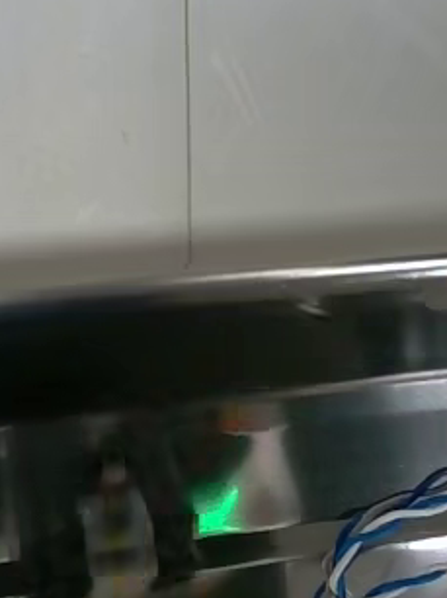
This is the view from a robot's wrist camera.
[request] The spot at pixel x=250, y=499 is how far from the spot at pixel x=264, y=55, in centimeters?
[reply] 6.0 centimeters
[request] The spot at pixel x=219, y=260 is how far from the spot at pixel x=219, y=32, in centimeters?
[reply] 2.6 centimeters
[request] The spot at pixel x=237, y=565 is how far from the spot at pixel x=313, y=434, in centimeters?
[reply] 2.5 centimeters
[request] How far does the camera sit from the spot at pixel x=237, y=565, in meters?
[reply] 0.114 meters
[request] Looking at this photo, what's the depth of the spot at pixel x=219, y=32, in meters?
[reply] 0.086 meters
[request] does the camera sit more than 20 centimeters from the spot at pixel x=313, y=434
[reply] no
